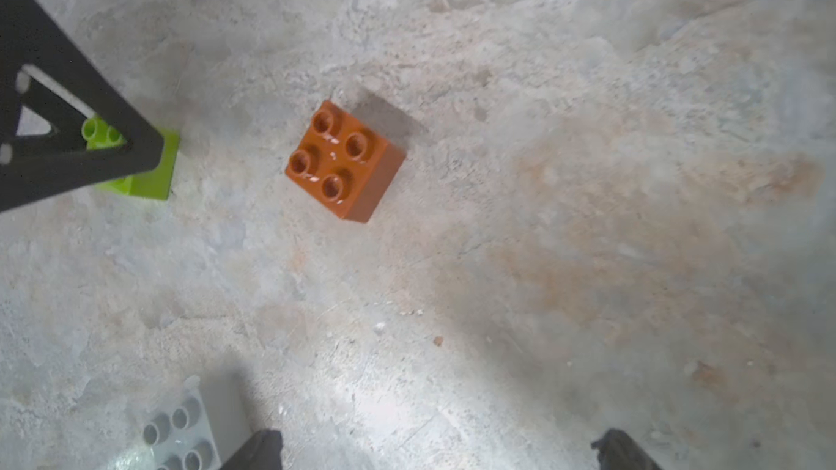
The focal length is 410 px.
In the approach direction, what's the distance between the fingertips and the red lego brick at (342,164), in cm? about 8.2 centimeters
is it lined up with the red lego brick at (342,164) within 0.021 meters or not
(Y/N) N
